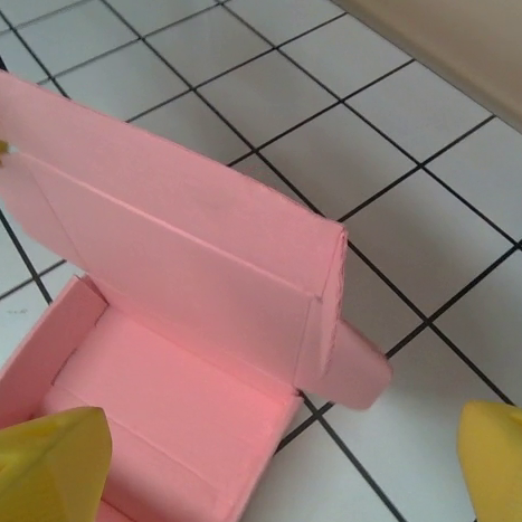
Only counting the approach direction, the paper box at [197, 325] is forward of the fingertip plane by 12.4 cm.
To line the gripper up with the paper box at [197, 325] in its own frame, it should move 4.2 cm to the left and 5.9 cm down.
